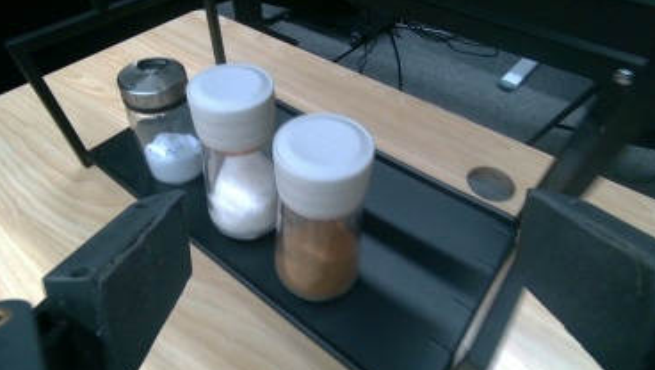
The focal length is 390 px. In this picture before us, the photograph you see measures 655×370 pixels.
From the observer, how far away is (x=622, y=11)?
218 millimetres

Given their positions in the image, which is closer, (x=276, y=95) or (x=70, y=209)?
(x=70, y=209)

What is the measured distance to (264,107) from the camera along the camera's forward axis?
24.4 centimetres

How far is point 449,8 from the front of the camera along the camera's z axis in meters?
0.27

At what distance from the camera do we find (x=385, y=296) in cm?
30.1

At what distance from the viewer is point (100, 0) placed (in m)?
0.33

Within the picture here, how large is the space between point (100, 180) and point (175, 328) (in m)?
0.19

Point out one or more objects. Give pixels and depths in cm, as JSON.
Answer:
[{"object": "jars", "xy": [321, 207], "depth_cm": 21.9}]

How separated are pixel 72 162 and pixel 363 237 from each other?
0.32 meters

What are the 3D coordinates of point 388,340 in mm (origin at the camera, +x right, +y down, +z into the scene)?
(44, 111, 277)

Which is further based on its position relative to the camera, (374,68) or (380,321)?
(374,68)

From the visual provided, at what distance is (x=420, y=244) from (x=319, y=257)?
0.12m

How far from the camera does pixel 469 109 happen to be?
1.57 meters

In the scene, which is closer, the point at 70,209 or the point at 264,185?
the point at 264,185

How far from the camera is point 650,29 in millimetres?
216

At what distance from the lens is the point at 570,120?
1.52 m

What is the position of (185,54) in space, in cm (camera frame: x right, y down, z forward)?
(-20.7, -19.1, 55.3)

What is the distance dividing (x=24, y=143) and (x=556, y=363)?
54.7 centimetres
